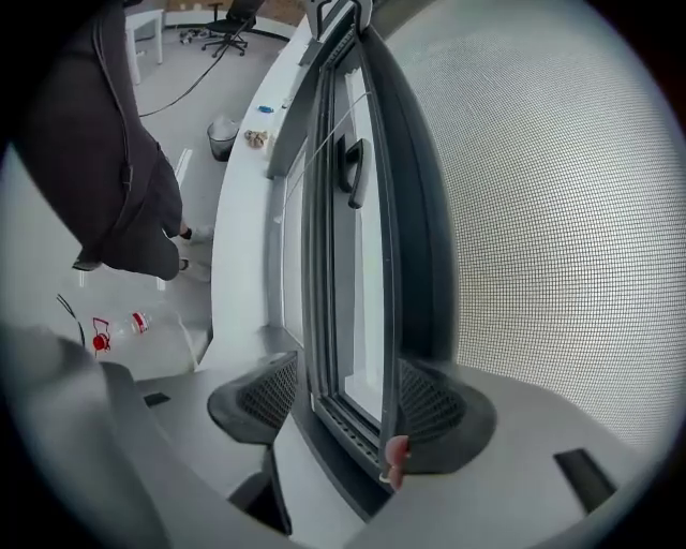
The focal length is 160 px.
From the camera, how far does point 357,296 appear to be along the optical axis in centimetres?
24.6

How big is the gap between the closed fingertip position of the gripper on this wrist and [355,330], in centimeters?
14.2

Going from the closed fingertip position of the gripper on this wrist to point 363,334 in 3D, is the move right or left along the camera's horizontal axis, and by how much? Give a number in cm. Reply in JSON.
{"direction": "right", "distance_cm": 3.9}

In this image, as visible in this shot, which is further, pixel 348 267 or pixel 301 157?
pixel 301 157

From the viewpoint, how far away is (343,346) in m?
0.231

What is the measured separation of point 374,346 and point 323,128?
0.407 metres

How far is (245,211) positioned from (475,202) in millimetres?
958

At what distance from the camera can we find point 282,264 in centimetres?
78.0

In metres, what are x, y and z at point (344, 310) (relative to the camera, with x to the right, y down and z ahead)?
(0.001, 0.055, 0.237)

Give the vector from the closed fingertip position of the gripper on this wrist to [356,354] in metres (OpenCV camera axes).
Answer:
(0.027, 0.074, 0.133)

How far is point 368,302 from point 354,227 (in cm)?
11.9

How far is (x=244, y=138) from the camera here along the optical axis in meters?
0.750

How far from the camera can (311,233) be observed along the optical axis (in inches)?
9.57

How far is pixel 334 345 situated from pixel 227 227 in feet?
2.809

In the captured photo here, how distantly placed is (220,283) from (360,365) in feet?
2.672

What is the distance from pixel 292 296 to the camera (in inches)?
27.24

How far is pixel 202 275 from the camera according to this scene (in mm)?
881

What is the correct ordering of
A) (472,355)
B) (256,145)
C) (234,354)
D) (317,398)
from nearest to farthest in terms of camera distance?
1. (472,355)
2. (317,398)
3. (234,354)
4. (256,145)

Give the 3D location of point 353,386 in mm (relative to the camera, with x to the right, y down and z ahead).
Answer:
(15, 177, 224)

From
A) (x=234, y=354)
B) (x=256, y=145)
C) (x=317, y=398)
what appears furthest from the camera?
(x=256, y=145)

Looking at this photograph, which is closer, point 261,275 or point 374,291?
point 374,291

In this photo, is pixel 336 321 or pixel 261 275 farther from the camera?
pixel 261 275

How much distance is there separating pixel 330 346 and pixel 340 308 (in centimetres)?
5.9

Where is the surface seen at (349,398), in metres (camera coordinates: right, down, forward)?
(0.009, 0.185, 0.205)

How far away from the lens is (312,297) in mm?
234

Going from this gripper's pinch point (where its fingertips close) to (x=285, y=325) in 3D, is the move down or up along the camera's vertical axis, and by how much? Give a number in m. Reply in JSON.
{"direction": "down", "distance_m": 0.206}

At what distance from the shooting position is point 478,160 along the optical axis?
0.111 metres
